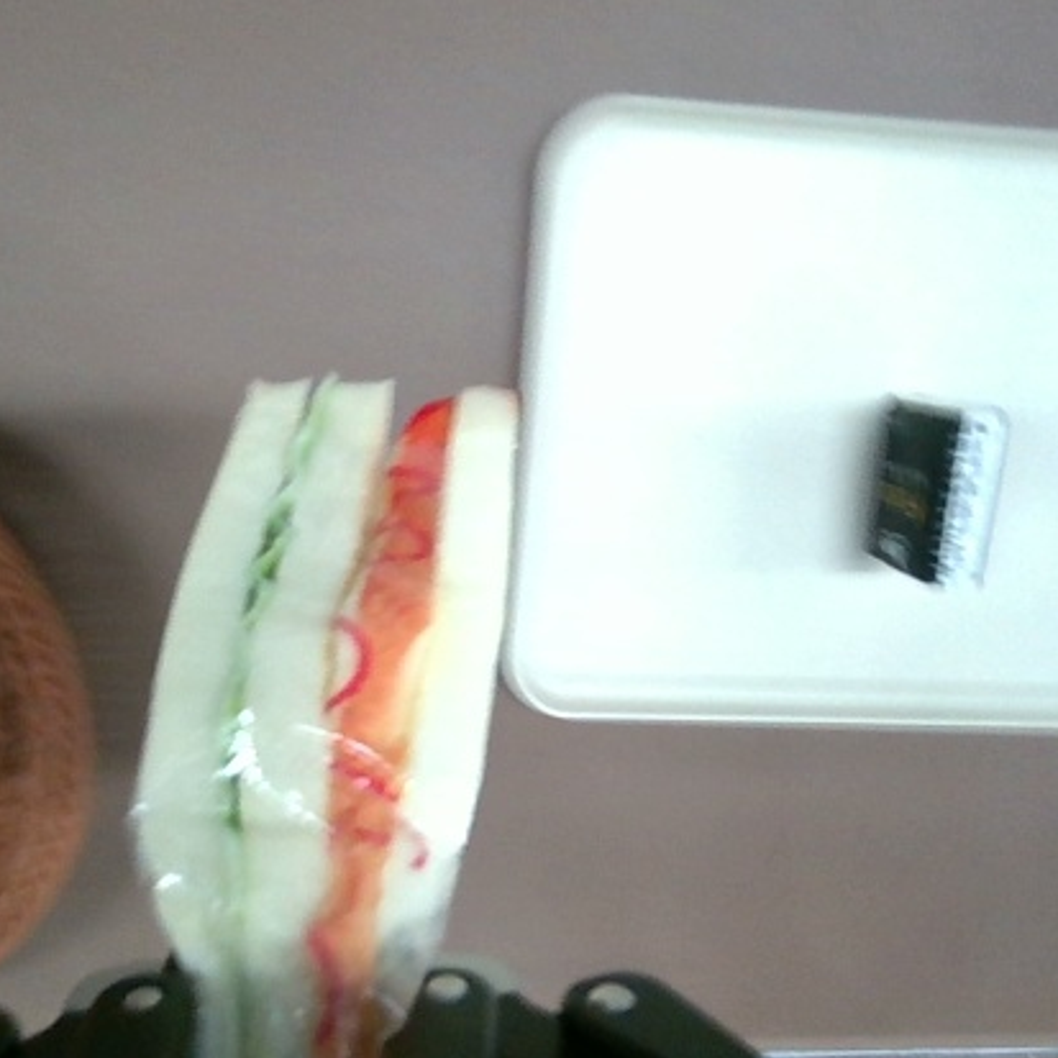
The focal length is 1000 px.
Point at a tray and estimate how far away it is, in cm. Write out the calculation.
Position in the image: (751, 272)
Edge pixels: (873, 727), (893, 120)
Apparent size = sqrt((893 - 873)^2 + (727 - 120)^2) = 607 px
Physical size: about 27.8 cm
Distance = focal length * physical size / apparent size = 1000 * 27.8 / 607 = 45.8 cm
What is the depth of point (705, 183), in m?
0.419
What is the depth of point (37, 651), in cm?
39.6
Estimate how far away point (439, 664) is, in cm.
13.8
